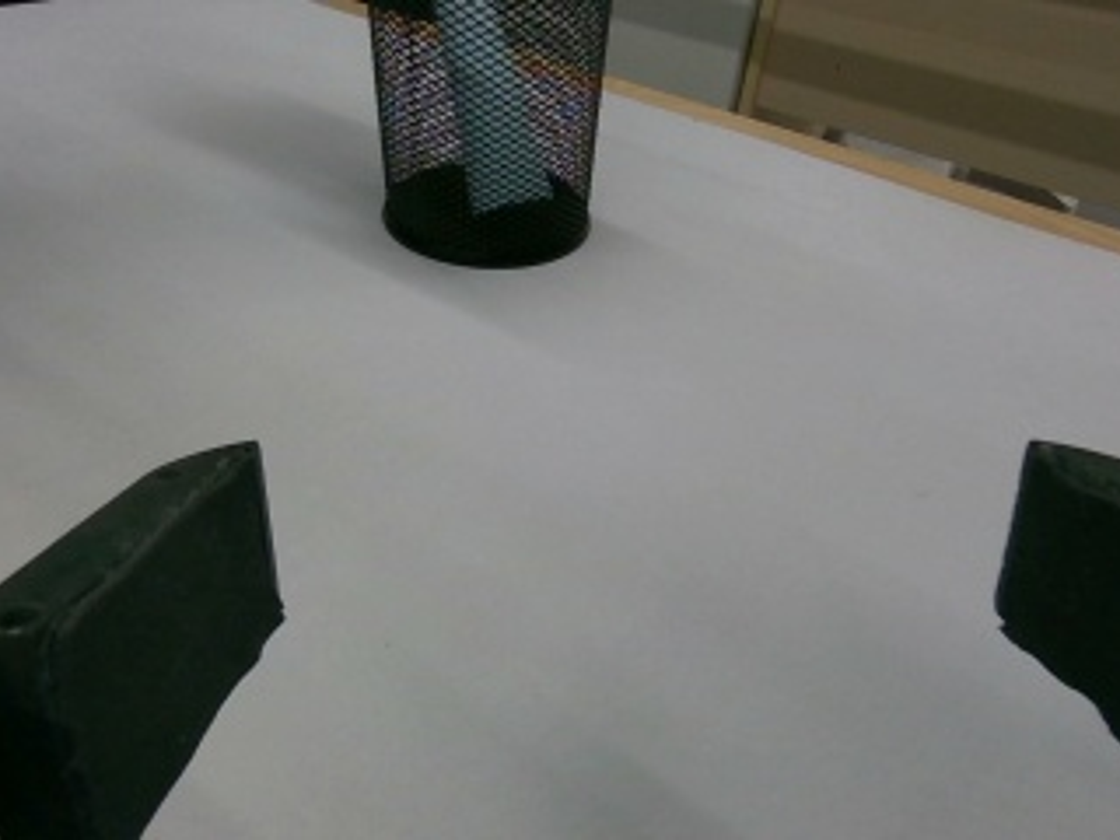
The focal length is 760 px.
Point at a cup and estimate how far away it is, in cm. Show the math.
Pixel: (491, 120)
Edge pixels: (379, 134), (596, 134)
Size in pixels = 596 - 379 = 217 px
True size ≈ 7.7 cm
Distance = focal length × true size / size in pixels = 760 × 7.7 / 217 = 27.0 cm
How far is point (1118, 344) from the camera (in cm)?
28.3
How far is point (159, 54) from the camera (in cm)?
43.4
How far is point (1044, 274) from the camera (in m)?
0.319
